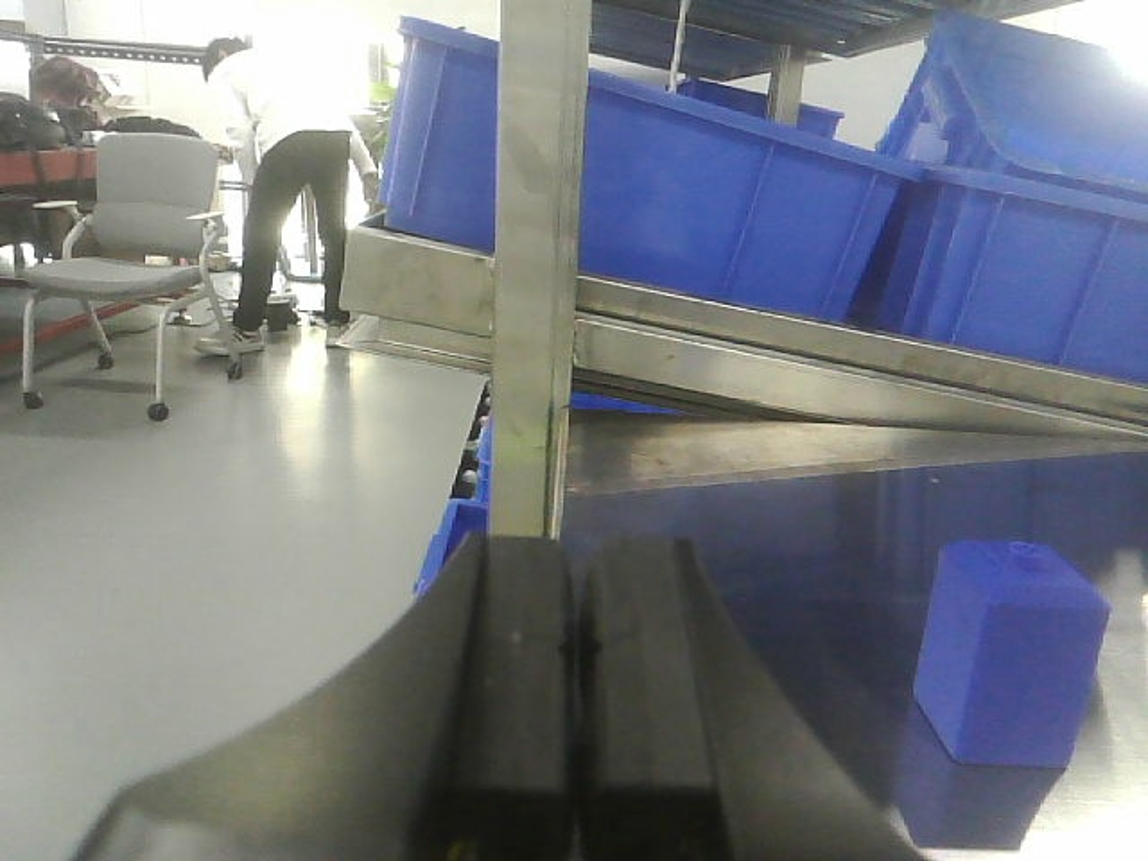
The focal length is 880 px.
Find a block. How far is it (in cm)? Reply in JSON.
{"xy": [1008, 652], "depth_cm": 31.1}
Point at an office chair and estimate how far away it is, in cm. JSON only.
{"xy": [135, 235], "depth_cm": 272.1}
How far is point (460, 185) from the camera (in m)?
0.726
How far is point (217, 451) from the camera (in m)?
2.279
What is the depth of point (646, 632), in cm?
9.0
